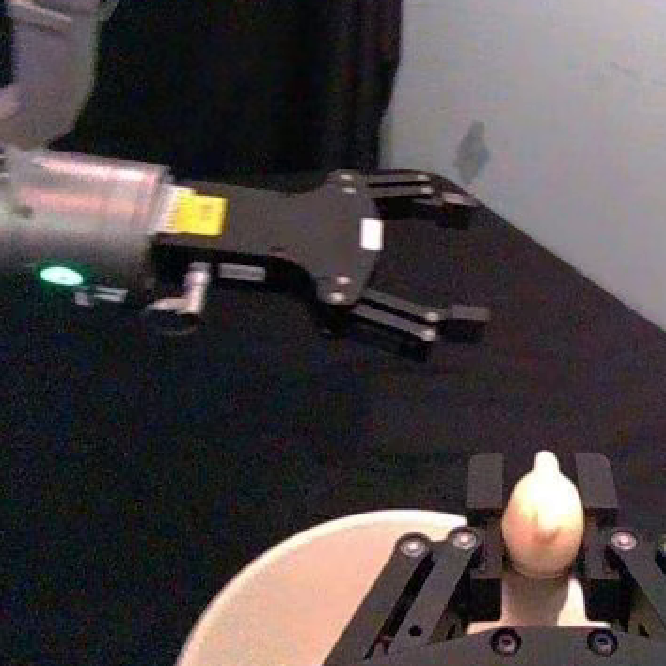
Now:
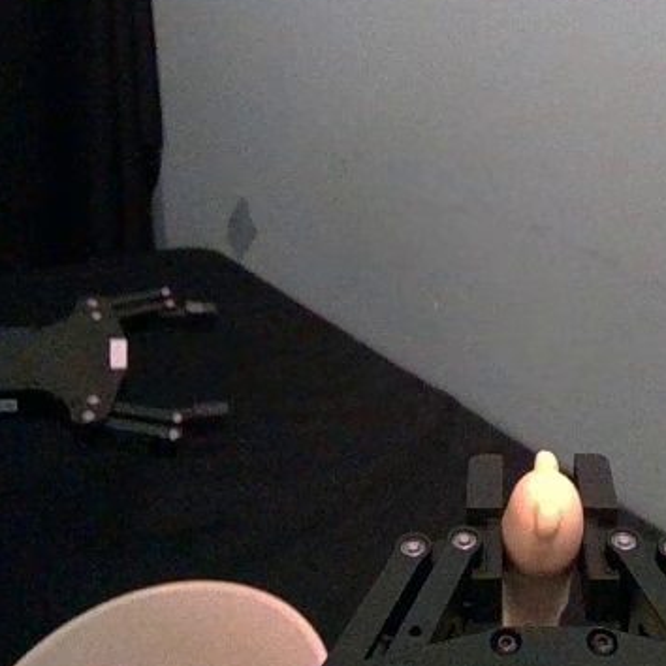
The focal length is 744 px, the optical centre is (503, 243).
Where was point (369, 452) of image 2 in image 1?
[616, 402]
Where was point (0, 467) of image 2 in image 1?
[240, 356]
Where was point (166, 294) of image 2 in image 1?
[423, 180]
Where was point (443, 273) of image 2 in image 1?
out of view
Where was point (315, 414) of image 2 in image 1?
[552, 352]
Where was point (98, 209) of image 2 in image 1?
[332, 124]
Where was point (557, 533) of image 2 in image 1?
moved
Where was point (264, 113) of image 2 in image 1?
[513, 27]
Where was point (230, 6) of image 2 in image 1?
out of view
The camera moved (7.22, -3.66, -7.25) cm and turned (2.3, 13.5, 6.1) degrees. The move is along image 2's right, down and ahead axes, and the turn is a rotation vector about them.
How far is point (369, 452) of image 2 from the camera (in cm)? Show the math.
Same point in image 1: (616, 402)
Lens distortion: small
Corrected for the turn = (616, 402) rotated by (-2.3, -13.5, -6.1) degrees = (458, 428)
Disparity in x = 458 - 369 = 89 px
Pixels from centre = 458 - 503 = -45 px
Depth = (focal length × move right - pixels from centre × move ahead) / disparity = (744 × 7.22 - (-45) × (-7.25)) / 89 = (5371.68 - 326.25) / 89 = 5045.43 / 89 = 56.7 cm
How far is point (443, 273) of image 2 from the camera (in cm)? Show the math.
Same point in image 1: out of view, so can't triangulate
Depth ≈ 64.3 cm
